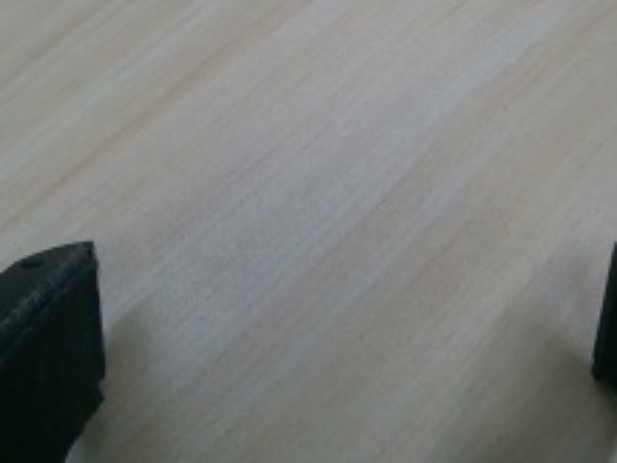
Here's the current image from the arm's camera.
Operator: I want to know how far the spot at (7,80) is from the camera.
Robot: Roughly 12.9 centimeters.
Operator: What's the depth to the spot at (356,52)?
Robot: I'd estimate 13.4 centimeters.
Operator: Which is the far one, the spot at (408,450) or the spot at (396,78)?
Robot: The spot at (396,78) is further away.
